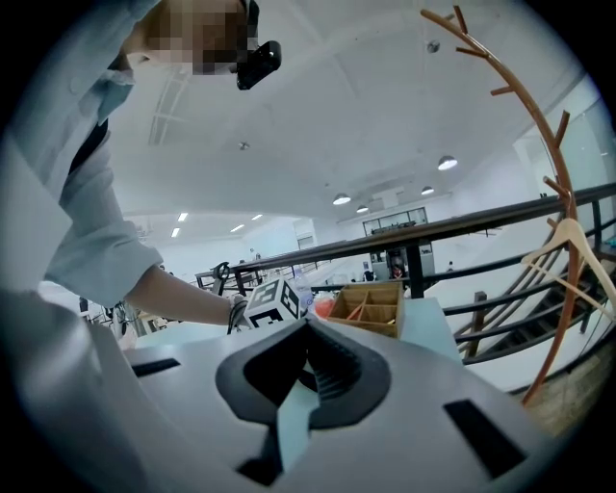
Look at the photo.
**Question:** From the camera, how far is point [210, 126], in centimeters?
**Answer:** 186.9cm or so.

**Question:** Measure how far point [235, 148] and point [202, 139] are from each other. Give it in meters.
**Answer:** Looks like 0.728m.

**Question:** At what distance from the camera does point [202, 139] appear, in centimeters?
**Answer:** Estimated at 204.4cm.

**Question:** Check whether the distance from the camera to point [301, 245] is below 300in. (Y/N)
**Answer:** Y

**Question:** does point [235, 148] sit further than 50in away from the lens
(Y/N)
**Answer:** Y

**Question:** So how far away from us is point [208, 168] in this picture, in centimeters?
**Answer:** About 241.0cm from the camera.

